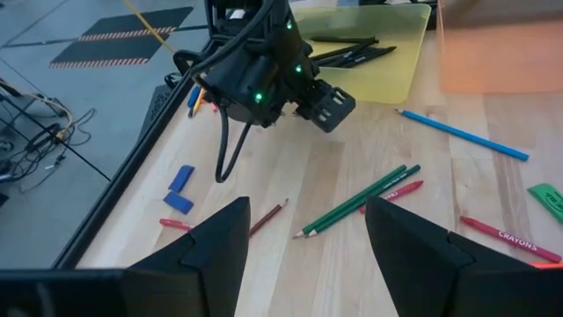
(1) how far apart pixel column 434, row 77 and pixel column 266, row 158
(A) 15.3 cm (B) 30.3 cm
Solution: (B)
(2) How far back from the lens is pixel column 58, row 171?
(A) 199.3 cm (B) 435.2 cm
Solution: (A)
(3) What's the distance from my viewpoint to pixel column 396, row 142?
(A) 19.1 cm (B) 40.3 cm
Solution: (B)
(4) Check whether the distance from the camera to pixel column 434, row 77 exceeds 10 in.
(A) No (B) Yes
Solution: (B)
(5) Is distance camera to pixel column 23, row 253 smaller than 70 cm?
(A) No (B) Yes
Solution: (A)
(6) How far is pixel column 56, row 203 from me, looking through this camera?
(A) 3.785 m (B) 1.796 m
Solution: (B)
